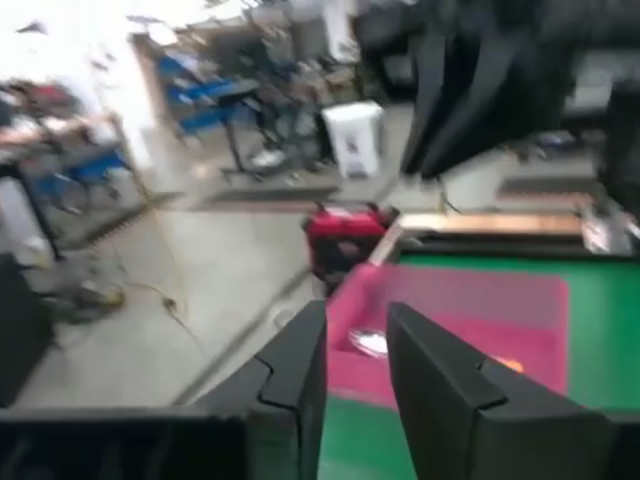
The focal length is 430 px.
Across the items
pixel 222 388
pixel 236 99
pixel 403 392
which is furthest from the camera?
pixel 236 99

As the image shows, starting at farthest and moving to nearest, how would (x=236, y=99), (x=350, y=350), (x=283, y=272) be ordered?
(x=236, y=99) → (x=283, y=272) → (x=350, y=350)

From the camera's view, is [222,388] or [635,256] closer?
[222,388]

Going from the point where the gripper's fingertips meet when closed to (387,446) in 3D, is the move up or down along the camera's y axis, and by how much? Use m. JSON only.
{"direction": "down", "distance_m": 0.171}

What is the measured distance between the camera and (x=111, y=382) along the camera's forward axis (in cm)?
199.0

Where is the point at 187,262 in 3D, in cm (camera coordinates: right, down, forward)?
(-94.2, 15.6, 305.9)

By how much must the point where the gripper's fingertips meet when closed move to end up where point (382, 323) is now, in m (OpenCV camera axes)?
(0.072, 0.090, 0.459)

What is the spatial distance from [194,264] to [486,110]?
294.9 cm

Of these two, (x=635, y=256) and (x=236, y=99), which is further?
(x=236, y=99)

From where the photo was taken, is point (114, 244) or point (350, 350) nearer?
point (350, 350)

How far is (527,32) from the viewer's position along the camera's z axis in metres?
0.202

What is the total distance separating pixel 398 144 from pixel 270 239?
6.346ft

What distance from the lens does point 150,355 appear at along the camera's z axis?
212.3 centimetres

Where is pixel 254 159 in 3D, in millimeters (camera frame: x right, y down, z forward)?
(-729, -889, 4774)

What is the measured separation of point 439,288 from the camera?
55.6 centimetres

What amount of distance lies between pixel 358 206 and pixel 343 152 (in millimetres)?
1748

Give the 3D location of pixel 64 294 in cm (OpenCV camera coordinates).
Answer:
(-164.9, 34.9, 275.8)

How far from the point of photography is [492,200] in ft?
9.827

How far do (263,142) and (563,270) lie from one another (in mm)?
4586

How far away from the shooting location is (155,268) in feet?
10.065

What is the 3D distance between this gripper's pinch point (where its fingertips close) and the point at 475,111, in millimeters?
149

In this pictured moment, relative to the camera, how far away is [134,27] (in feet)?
16.227

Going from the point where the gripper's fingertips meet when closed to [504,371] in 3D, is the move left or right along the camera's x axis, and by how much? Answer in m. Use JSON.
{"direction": "right", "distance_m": 0.020}

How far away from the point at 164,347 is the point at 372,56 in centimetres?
216.4

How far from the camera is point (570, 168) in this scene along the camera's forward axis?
10.576 ft

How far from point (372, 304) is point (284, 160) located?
425.4 centimetres

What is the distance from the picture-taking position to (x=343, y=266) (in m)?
2.222
